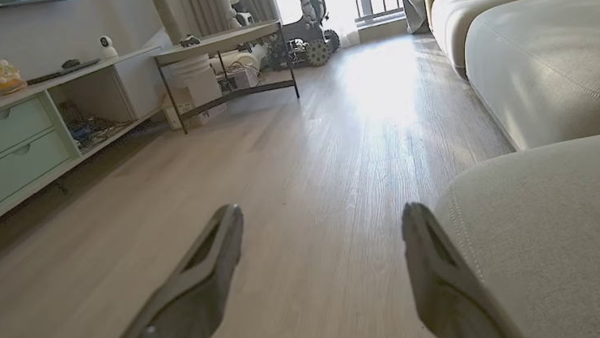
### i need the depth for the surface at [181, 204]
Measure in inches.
~59.1 inches

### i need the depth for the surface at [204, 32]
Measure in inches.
~148.3 inches

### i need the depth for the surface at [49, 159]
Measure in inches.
~68.3 inches

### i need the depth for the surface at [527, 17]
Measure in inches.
~43.3 inches

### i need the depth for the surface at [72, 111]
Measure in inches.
~88.0 inches

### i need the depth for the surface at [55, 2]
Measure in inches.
~91.3 inches

